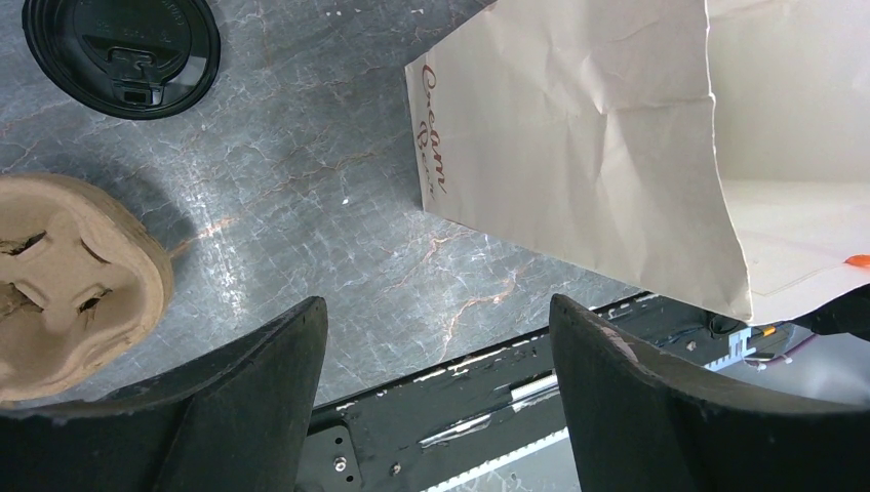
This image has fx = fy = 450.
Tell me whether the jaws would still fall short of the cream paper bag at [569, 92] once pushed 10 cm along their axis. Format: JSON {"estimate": false}
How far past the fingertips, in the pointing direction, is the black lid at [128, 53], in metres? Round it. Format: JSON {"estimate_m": 0.17}
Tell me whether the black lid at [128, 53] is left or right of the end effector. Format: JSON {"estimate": "left"}
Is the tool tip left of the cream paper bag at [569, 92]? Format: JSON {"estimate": true}
